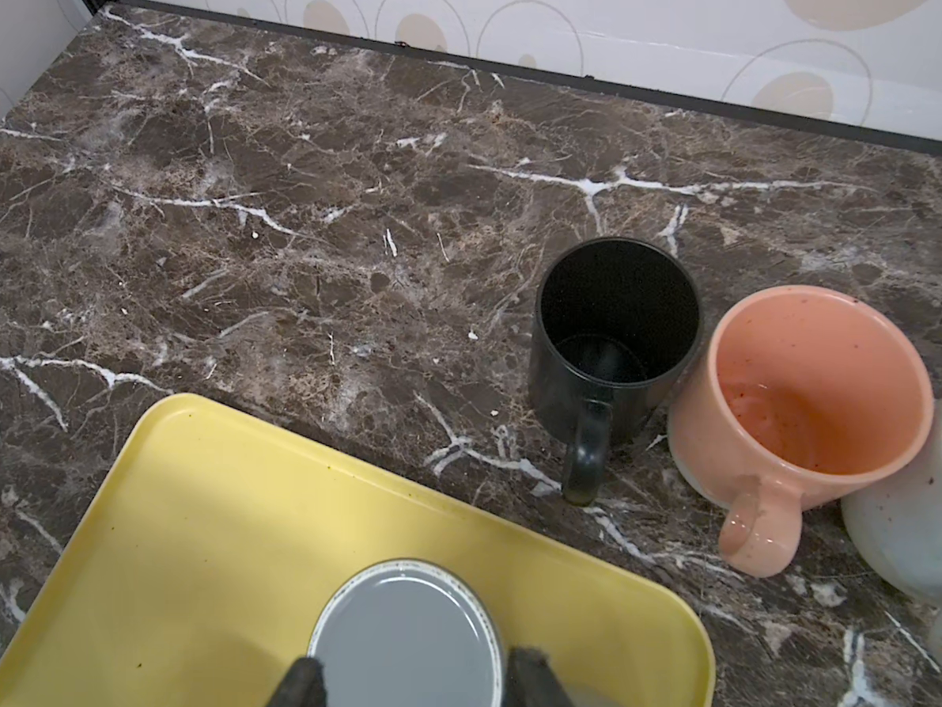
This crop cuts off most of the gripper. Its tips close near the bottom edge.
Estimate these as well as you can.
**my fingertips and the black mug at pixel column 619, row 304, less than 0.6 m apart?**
Yes

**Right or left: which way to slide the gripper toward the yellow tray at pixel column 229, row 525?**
left

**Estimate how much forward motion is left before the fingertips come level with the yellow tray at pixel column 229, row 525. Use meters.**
0.209

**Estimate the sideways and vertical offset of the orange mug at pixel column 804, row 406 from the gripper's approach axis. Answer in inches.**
8.9 to the right; 2.5 down

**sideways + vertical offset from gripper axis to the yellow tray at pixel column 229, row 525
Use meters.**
0.118 to the left; 0.150 down

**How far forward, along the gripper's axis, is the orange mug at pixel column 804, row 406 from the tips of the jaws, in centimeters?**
20.0

